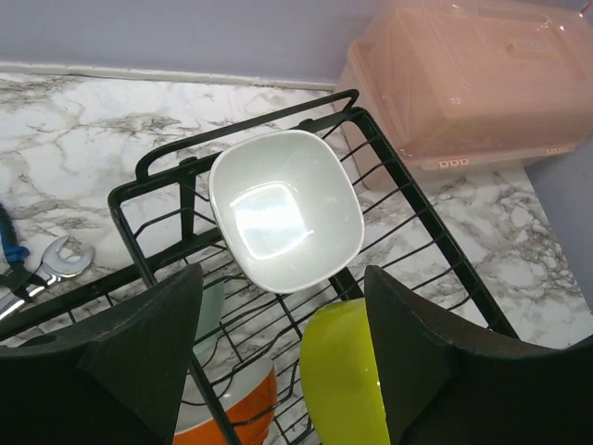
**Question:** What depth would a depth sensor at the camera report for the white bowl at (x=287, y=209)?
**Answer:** around 26.9 cm

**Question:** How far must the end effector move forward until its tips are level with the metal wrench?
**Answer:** around 13.6 cm

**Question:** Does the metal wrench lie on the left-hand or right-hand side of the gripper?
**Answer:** left

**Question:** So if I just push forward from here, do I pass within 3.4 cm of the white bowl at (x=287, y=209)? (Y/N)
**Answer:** N

